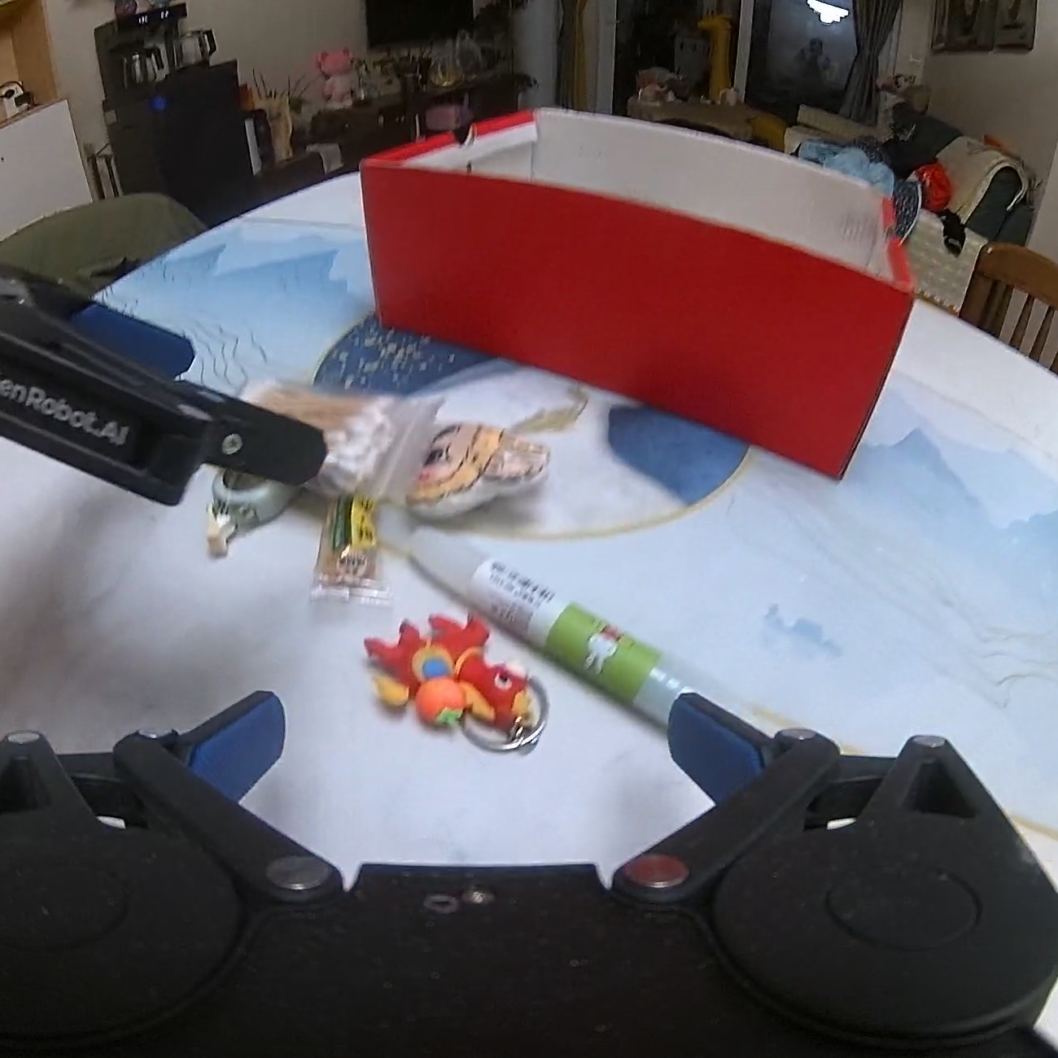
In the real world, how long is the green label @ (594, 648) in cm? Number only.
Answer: 3.5
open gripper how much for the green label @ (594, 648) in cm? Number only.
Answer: 1.9
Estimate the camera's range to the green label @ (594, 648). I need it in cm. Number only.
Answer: 19.1
